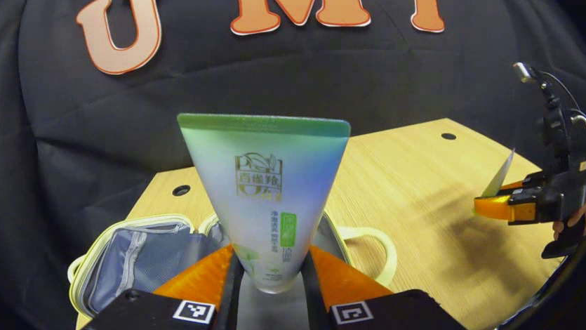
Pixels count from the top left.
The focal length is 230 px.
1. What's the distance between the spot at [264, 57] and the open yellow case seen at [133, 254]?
0.578 m
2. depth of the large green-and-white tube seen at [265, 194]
0.072 m
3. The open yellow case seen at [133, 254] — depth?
0.282 m
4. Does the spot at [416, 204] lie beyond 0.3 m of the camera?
yes
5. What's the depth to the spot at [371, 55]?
0.558 m
